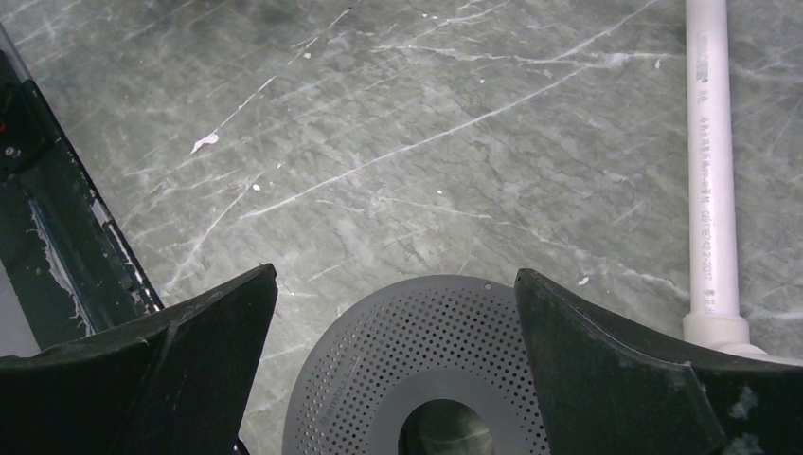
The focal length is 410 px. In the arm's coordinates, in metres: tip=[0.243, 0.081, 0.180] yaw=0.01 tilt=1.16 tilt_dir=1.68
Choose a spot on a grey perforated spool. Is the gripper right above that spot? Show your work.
Grey perforated spool: at (425, 345)
Going straight down, the gripper lands at: (439, 304)
Error right in the image ≈ -0.009 m
Error up in the image ≈ -0.024 m
Image right, in the arm's axes = (cos(yaw), sin(yaw)) = (cos(0.01), sin(0.01)) = (1.000, 0.010)
Image up, in the arm's axes = (-sin(yaw), cos(yaw)) = (-0.010, 1.000)
Move = error right × image right + error up × image up = -0.009 × (1.000, 0.010) + (-0.024) × (-0.010, 1.000) = (-0.009, -0.024) m
Target = tip + move = (0.243, 0.081) + (-0.009, -0.024) = (0.234, 0.057) m
Length of the move = √((-0.009)² + (-0.024)²) = 0.026 m
Lined up (within 0.02 m)? 0.026 ≥ 0.02, so no
